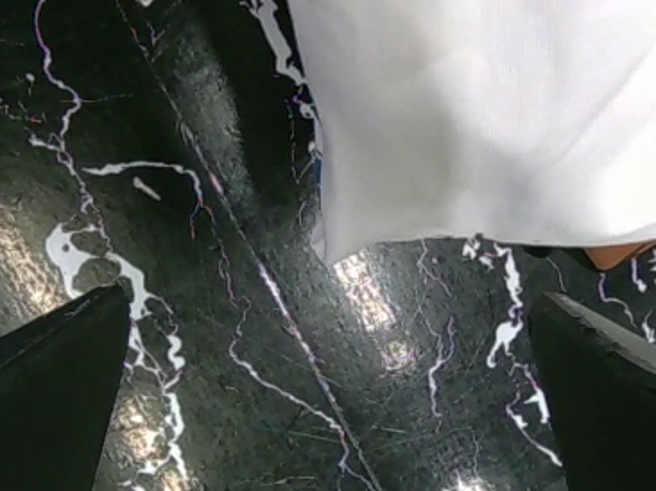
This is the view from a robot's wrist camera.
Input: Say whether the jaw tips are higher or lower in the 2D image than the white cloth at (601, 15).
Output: lower
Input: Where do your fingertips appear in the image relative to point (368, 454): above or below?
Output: above
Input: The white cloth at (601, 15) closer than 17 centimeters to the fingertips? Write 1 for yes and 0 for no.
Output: 1
